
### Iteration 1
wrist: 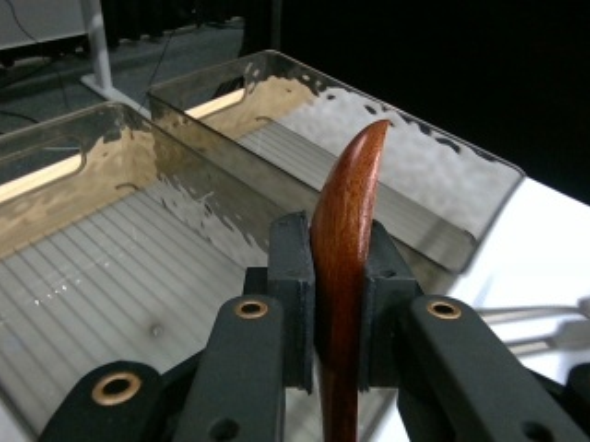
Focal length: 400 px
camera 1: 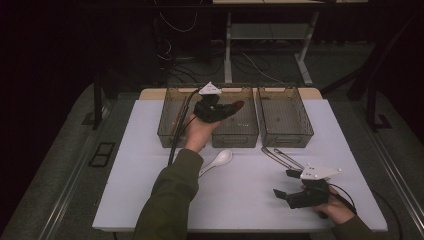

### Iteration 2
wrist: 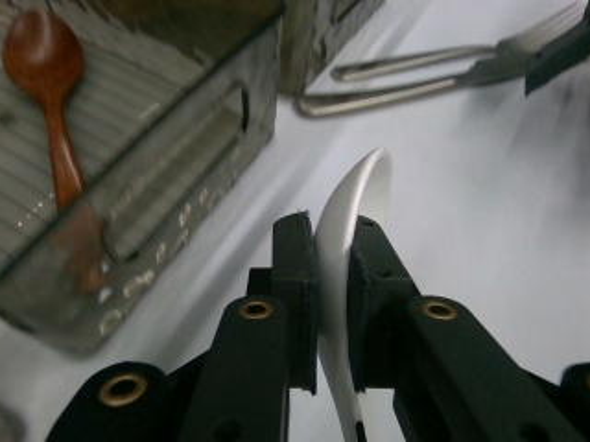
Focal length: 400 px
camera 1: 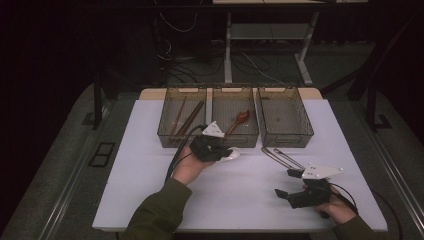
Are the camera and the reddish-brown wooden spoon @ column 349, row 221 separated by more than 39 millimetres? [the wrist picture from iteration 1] yes
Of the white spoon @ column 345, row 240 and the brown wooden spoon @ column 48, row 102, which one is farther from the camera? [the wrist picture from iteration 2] It would be the brown wooden spoon.
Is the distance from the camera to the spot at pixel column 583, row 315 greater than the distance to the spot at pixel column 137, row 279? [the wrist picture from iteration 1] yes
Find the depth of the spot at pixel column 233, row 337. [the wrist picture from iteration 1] It's roughly 63 millimetres from the lens.
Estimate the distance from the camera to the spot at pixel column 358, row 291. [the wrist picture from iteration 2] Somewhere near 80 millimetres.
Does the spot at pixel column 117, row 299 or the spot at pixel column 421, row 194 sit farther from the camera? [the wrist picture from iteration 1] I think the spot at pixel column 421, row 194.
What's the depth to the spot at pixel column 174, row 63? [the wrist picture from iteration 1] 1955 millimetres from the camera.
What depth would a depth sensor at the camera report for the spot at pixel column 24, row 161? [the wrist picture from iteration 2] That's 201 millimetres.
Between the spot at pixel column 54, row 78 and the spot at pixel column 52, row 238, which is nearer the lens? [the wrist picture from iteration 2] Should be the spot at pixel column 52, row 238.
